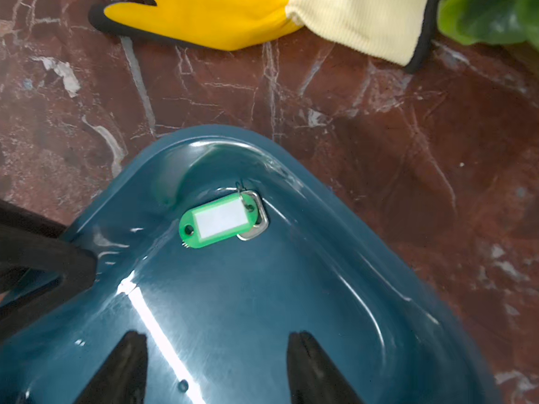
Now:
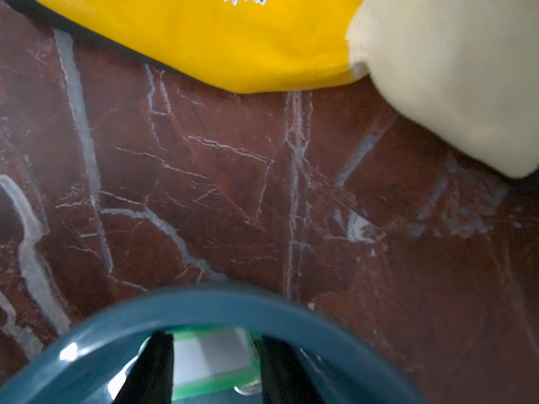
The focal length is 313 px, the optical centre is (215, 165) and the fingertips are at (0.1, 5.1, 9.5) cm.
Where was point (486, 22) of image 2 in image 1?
out of view
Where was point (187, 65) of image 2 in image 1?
[198, 39]
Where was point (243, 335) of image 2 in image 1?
[240, 203]
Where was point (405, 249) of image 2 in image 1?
[346, 125]
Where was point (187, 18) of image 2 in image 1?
[195, 11]
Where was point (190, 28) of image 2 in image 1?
[197, 17]
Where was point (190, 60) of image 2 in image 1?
[199, 35]
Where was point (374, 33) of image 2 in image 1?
out of view
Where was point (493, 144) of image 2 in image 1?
[384, 45]
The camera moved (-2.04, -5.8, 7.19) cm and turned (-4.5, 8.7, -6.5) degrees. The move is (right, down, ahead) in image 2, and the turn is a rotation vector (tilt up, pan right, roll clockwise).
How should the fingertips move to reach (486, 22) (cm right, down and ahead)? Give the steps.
In image 1: out of view, so can't triangulate
Depth by eye ≈ 10.5 cm
Right of the camera ≈ 9.1 cm
Down from the camera ≈ -4.5 cm
Offset = (right, down, depth) - fingertips = (9.1, -4.5, 10.5) - (0.1, 5.1, 9.5) = (9.0, -9.6, 1.0) cm
Between the fingers? no
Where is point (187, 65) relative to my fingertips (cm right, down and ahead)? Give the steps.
In image 1: (198, 39)
Lens distortion: small, but non-square pixels can throw off triangulation
Depth by eye ≈ 11.7 cm
Right of the camera ≈ -1.1 cm
Down from the camera ≈ -3.5 cm
Offset = (right, down, depth) - fingertips = (-1.1, -3.5, 11.7) - (0.1, 5.1, 9.5) = (-1.2, -8.6, 2.2) cm
Between the fingers? no
